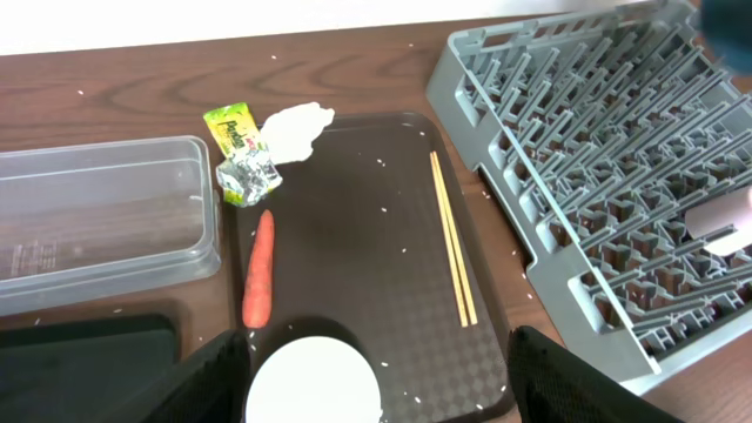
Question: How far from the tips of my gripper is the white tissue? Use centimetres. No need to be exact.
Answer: 44 cm.

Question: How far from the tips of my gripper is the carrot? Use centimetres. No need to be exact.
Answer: 33 cm.

